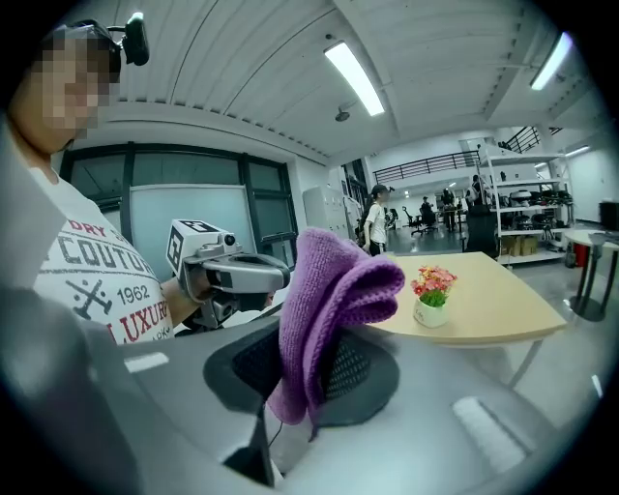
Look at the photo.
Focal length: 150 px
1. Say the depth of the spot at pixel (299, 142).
About 2.70 meters
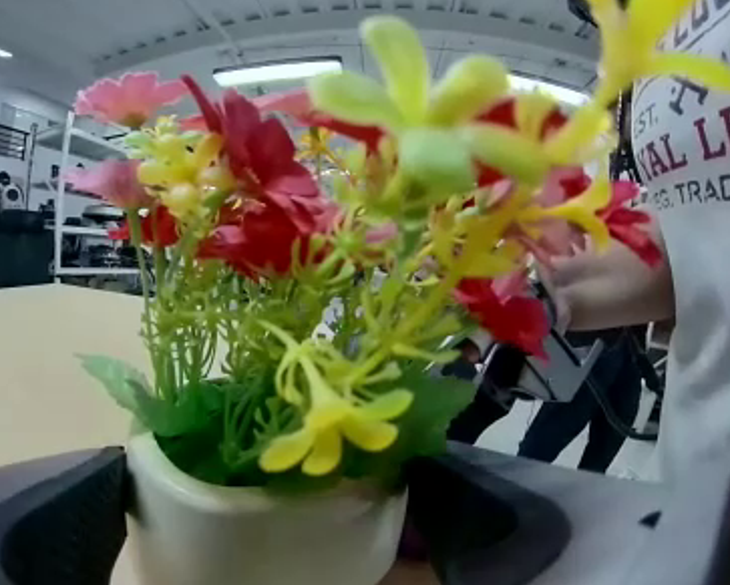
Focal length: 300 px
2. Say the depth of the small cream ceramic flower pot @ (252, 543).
About 0.07 meters
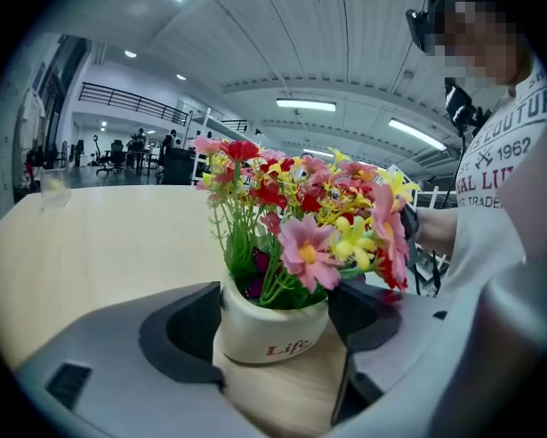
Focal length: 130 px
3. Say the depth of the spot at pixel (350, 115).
About 2.38 meters
